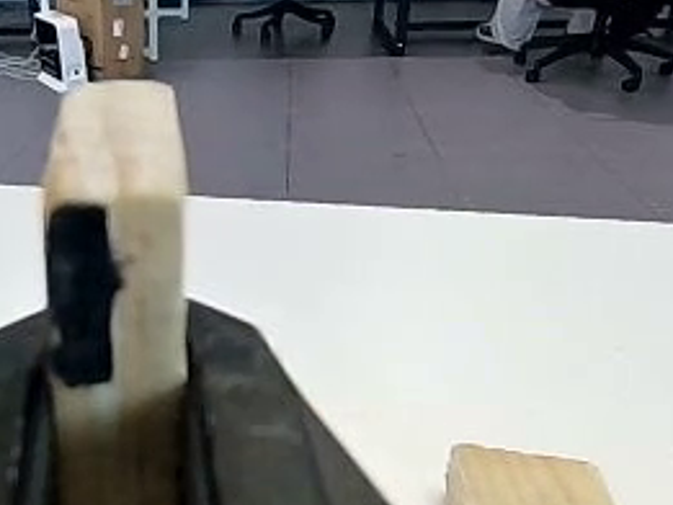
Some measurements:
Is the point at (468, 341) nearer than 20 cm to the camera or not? no
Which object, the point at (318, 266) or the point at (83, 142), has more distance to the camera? That would be the point at (318, 266).
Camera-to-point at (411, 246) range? The point at (411, 246) sits about 42.4 cm away.
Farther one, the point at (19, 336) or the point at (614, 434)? My answer is the point at (614, 434).
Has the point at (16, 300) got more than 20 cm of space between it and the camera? yes
